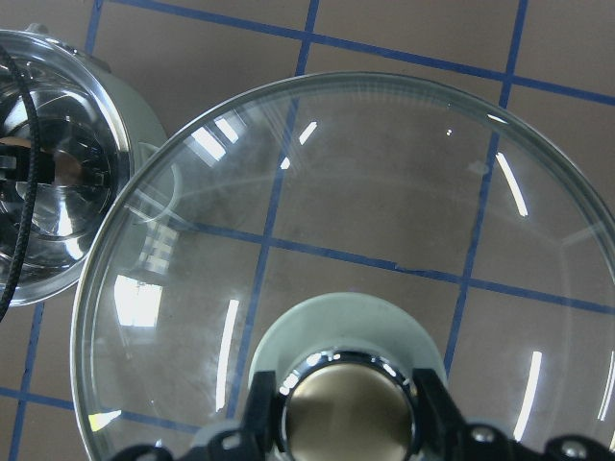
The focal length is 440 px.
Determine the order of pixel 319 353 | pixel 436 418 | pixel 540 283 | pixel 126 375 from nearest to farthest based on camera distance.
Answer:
pixel 436 418, pixel 319 353, pixel 126 375, pixel 540 283

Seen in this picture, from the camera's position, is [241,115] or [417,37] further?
[417,37]

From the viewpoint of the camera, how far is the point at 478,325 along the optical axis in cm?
51.3

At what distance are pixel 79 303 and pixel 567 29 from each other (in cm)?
56.1

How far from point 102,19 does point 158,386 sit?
1.478ft

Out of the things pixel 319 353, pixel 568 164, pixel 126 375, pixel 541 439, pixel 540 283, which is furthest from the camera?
pixel 540 283

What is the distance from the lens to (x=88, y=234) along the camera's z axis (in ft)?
1.525

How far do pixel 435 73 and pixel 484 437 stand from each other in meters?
0.468

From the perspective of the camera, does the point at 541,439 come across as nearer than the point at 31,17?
Yes

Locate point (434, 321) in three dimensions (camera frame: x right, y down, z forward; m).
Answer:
(0.141, 0.109, 0.515)

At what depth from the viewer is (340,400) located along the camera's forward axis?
0.136m

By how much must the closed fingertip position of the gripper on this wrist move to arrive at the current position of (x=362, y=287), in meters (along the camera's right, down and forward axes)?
(0.046, 0.009, 0.351)

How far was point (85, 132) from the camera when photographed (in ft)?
1.529

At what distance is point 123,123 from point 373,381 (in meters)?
0.329

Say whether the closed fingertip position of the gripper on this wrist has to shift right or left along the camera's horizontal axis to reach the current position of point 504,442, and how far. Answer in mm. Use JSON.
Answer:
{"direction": "right", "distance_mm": 35}

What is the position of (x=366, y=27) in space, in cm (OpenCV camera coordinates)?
(6.0, -22.8, 50.4)

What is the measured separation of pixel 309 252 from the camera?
403mm

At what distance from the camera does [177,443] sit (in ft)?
0.748

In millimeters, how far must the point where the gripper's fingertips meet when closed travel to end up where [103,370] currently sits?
124

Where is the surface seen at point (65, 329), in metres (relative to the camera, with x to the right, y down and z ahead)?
(-0.290, 0.120, 0.518)

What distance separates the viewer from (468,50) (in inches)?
19.85

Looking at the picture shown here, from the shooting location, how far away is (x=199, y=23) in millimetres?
505

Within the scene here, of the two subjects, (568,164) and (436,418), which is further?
(568,164)

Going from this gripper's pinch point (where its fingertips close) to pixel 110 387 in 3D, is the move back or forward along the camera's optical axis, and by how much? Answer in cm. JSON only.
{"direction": "forward", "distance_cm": 5.4}

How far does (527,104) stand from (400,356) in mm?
449

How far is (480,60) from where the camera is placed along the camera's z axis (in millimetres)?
505

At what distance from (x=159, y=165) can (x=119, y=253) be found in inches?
1.83
